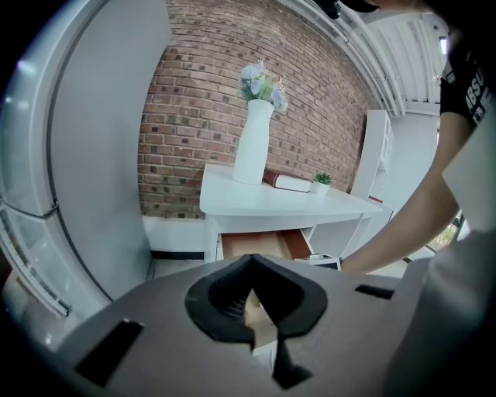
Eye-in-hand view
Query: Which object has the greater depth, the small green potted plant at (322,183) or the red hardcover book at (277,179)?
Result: The small green potted plant
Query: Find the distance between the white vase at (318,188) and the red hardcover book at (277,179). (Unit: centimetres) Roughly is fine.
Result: 19cm
